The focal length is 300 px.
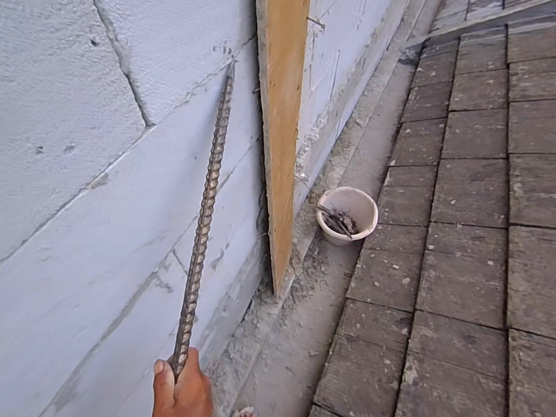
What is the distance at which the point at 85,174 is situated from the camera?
288 mm

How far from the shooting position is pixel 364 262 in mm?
1286

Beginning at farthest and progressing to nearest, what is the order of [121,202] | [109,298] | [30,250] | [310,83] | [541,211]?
[541,211]
[310,83]
[109,298]
[121,202]
[30,250]

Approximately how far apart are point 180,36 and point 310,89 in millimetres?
643

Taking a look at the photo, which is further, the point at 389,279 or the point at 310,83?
the point at 389,279

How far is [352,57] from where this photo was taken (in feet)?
4.371

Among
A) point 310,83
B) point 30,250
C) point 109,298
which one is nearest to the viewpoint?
point 30,250

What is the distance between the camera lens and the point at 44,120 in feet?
0.775

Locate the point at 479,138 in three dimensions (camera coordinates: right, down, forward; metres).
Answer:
(0.995, -0.345, 1.468)

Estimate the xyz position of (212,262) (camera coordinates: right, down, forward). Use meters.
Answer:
(-0.146, 0.119, 0.661)

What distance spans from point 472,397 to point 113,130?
1072 mm

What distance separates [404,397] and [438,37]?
2493mm

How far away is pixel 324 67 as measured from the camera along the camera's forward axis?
96.2cm

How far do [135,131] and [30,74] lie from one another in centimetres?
11.3

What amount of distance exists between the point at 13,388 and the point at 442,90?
2.229m

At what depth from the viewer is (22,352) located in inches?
11.74

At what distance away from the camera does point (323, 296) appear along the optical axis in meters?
1.391

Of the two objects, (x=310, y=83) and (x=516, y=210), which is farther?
(x=516, y=210)

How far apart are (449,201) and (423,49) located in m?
1.607

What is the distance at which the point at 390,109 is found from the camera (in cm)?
213.7

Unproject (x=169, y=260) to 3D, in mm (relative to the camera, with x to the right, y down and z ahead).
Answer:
(-177, 84, 485)

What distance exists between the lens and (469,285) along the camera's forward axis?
1.023m

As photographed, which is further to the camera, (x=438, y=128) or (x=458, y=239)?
(x=438, y=128)
